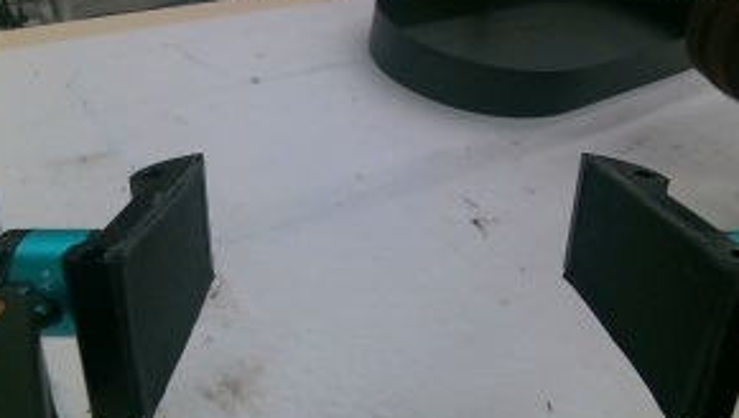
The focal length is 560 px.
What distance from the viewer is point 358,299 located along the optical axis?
0.669ft

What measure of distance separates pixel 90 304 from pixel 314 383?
4.51 inches

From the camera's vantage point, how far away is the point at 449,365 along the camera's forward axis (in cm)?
18.8

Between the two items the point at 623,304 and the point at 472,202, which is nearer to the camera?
the point at 623,304

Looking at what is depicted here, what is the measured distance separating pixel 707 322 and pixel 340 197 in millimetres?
183

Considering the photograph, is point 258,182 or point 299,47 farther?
point 299,47

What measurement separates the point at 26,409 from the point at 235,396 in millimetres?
123

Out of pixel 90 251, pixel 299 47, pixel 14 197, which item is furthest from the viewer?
pixel 299 47

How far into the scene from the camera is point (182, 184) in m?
0.093

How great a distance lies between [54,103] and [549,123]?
0.269 m

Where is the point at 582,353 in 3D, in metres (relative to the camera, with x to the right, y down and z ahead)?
(0.074, 0.050, 0.200)

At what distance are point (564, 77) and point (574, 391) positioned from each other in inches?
7.32

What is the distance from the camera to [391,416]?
0.562 feet

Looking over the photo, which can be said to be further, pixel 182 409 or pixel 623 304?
pixel 182 409

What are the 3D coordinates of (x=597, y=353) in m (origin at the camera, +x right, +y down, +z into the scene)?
(0.080, 0.051, 0.201)

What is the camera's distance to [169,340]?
0.087 m

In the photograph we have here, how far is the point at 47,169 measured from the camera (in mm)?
235

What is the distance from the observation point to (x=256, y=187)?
244 millimetres

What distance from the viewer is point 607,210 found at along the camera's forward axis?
98 mm

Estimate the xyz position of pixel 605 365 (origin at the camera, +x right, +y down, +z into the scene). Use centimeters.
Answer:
(8.1, 5.4, 19.7)

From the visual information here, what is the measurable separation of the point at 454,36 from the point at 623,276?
337mm

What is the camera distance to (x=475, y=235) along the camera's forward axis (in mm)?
239

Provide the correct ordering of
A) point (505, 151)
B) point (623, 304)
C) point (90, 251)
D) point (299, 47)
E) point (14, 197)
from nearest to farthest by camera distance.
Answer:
point (90, 251)
point (623, 304)
point (14, 197)
point (505, 151)
point (299, 47)
